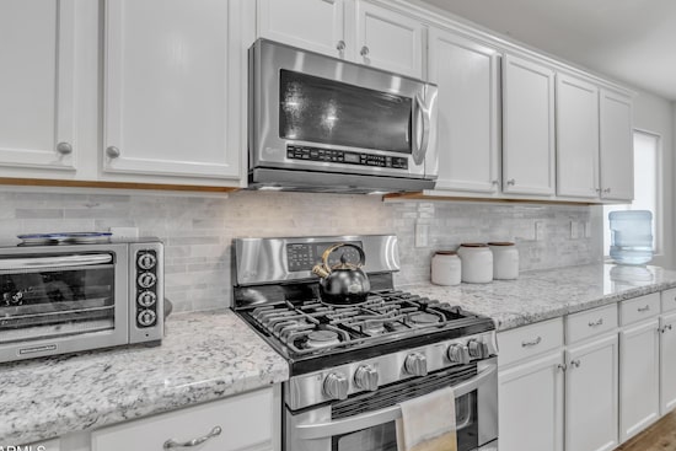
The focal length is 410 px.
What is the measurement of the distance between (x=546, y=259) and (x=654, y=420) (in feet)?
3.67

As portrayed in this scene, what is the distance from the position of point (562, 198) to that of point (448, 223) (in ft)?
2.54

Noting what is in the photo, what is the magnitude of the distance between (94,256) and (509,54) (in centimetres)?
219

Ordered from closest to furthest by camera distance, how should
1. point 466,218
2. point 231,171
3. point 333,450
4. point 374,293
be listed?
point 333,450 < point 231,171 < point 374,293 < point 466,218

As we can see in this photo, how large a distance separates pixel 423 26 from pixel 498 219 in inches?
53.6

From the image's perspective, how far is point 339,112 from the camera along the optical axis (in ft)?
5.06

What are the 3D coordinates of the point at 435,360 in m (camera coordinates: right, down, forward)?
(0.32, 0.44, 1.34)

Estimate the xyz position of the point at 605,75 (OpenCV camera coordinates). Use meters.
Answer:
(2.36, -1.32, 3.45)

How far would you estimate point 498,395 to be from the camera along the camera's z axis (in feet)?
5.17

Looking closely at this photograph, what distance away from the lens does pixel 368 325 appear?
1.39m

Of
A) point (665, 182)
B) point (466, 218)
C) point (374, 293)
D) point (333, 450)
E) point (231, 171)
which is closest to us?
point (333, 450)

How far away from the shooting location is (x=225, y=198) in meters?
1.70

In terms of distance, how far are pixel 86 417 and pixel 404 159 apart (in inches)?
52.5

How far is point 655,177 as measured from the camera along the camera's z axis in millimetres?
4070

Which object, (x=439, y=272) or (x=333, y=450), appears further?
(x=439, y=272)

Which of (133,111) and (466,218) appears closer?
(133,111)

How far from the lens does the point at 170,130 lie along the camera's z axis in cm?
131

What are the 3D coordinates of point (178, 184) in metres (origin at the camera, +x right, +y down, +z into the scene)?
(-0.53, -0.14, 1.37)

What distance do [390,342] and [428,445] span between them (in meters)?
0.34

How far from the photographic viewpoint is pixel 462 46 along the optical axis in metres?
1.99

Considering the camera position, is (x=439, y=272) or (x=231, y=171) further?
(x=439, y=272)

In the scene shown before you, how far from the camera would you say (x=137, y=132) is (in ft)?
4.15

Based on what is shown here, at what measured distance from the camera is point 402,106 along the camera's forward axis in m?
1.69
